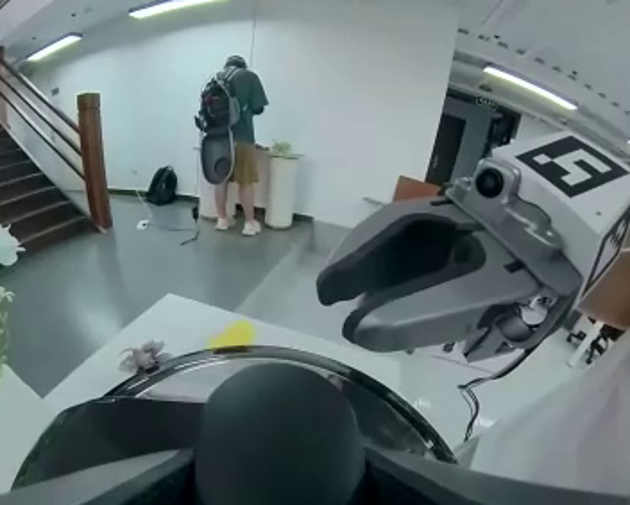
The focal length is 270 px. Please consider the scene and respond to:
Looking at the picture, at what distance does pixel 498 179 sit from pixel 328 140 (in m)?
2.937

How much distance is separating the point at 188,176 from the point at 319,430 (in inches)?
145.55

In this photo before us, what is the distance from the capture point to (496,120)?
4.969 meters

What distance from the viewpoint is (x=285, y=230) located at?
2836mm

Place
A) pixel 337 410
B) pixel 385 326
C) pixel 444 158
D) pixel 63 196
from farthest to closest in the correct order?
pixel 444 158 > pixel 63 196 > pixel 385 326 > pixel 337 410

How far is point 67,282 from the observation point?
1387mm

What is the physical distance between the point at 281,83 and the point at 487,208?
3.153 m

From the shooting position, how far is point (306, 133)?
2874 mm

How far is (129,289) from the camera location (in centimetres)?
146.0

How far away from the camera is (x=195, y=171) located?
3.215m

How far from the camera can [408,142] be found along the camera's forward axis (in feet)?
8.976

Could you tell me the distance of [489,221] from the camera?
0.524ft

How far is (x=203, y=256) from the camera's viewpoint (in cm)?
200.0

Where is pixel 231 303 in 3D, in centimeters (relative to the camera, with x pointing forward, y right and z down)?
(152.7, -49.1, 29.3)

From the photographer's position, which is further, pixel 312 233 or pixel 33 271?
pixel 312 233

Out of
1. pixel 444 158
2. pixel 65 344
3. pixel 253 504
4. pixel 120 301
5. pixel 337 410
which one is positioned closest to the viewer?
pixel 253 504

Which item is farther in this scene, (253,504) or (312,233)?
(312,233)

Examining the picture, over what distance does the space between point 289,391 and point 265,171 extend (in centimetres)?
309.2

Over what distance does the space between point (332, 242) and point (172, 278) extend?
166.6 cm

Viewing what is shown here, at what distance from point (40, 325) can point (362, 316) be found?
1.788 metres

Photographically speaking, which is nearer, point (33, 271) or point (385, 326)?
point (385, 326)

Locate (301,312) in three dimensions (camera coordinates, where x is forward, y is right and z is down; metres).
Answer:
(1.952, -0.094, 0.438)

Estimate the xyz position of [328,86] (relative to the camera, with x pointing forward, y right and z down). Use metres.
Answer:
(2.688, 0.168, -1.691)
